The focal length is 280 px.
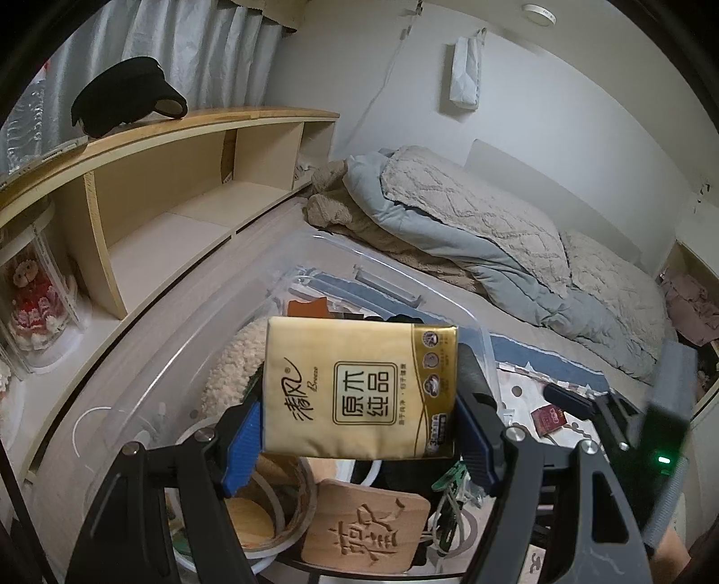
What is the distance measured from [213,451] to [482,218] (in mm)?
827

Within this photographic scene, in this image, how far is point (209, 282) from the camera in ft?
1.62

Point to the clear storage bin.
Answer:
(188, 324)

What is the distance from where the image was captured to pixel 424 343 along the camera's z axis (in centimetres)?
9.9

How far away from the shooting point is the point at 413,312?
13.68 inches

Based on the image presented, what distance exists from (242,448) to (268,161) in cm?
93.9

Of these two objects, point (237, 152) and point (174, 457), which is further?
point (237, 152)

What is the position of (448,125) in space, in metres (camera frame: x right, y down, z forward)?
(0.365, -0.731, 0.883)

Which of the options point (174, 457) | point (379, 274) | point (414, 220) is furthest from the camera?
point (414, 220)

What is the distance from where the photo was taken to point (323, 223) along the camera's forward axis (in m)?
0.75

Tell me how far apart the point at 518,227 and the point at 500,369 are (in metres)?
0.47

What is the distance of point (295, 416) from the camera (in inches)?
3.59

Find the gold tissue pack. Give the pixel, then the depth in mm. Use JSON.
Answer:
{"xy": [362, 389], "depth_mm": 94}

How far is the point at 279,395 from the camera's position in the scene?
3.66 inches

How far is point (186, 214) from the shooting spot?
2.016ft

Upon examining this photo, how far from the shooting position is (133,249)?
0.46 m

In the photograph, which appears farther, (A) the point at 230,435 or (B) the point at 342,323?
(B) the point at 342,323

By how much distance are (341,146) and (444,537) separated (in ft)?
4.08

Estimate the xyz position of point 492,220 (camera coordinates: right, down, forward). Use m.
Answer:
(0.400, -0.257, 0.717)
